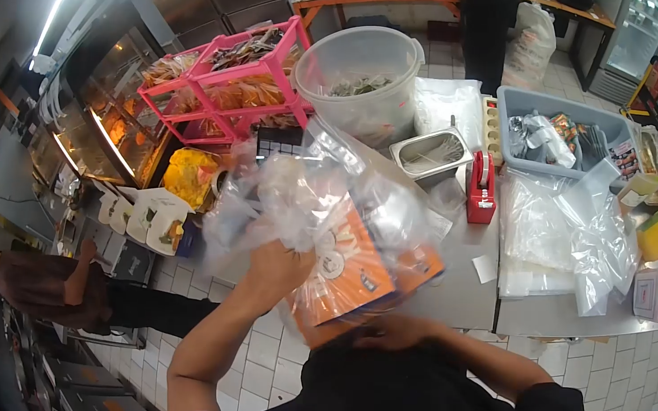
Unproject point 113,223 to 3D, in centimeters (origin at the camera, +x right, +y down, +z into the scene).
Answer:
(-104.1, 9.5, 100.9)

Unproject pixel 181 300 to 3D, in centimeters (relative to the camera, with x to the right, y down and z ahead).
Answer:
(-117.3, 73.9, 183.9)

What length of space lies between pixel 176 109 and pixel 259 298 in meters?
0.957

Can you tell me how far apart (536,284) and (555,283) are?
0.167 ft

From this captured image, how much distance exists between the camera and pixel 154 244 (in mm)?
860

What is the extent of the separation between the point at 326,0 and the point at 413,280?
183.9 centimetres

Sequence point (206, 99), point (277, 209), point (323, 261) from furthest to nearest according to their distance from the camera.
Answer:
point (206, 99), point (323, 261), point (277, 209)

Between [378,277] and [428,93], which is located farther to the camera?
[428,93]

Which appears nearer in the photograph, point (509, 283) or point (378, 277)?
point (378, 277)

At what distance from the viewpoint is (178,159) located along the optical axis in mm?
864

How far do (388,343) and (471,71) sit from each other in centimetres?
181.8

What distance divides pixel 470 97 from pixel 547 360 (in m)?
1.368

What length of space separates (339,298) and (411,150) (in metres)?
0.448

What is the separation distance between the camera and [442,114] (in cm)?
72.7

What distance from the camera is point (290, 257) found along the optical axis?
0.902ft

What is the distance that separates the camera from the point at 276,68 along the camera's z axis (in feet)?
1.777

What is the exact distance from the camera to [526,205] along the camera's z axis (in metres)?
0.495

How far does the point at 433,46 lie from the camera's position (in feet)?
6.766

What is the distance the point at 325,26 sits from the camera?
2.013 meters

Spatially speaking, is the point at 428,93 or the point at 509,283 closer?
the point at 509,283

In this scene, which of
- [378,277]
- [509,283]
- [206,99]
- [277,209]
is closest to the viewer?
[277,209]

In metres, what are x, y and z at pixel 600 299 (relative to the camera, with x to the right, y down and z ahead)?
(0.631, 0.241, 0.380)

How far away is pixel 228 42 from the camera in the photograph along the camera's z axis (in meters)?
0.645
